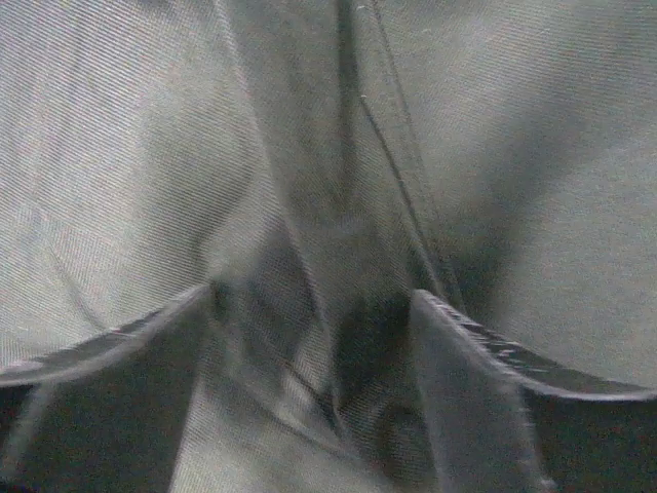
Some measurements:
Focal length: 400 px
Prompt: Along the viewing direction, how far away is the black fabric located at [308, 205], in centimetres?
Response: 14.3 cm

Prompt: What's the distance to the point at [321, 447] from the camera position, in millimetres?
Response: 161 mm

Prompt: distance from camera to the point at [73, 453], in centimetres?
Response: 6.8 cm

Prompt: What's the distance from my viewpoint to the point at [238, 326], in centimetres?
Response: 15.1 cm

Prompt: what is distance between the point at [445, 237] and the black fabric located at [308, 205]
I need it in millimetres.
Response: 53 mm

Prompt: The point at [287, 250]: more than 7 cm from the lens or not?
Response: Yes

